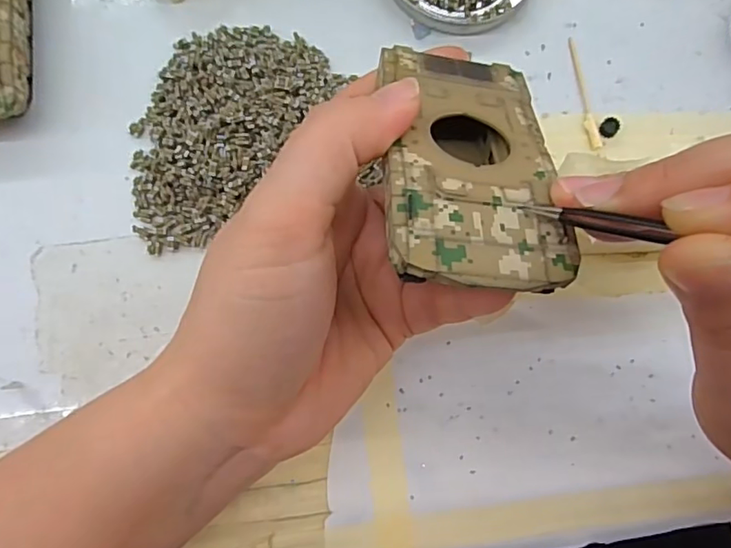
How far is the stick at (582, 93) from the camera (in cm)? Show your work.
Opposite edges: (567, 40), (598, 149)
Physical span ≈ 5.6 cm
Span in pixels = √((598 − 567)² + (149 − 40)²) = 113 px
Focal length ≈ 540 px
Depth = focal length × physical span ÷ span in pixels = 540 × 5.6 ÷ 113 = 26.8 cm
